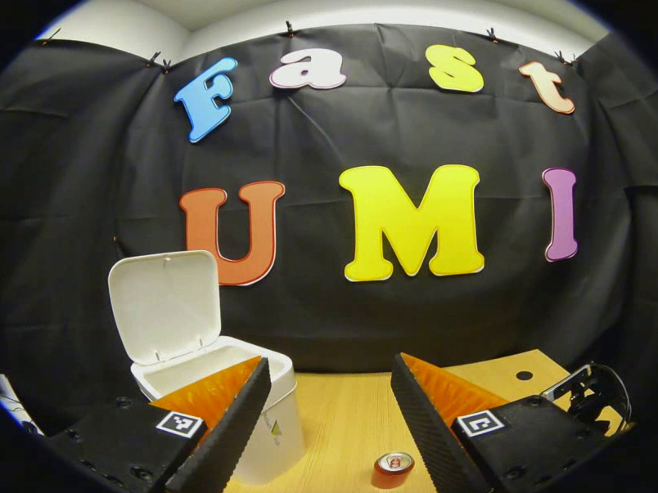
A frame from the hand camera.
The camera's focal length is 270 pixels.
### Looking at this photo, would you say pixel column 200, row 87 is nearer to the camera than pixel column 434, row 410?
No.

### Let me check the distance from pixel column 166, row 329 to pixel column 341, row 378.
510 mm.

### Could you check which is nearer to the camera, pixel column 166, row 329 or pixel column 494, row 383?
Pixel column 166, row 329.

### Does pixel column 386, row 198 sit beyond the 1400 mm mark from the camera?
No.

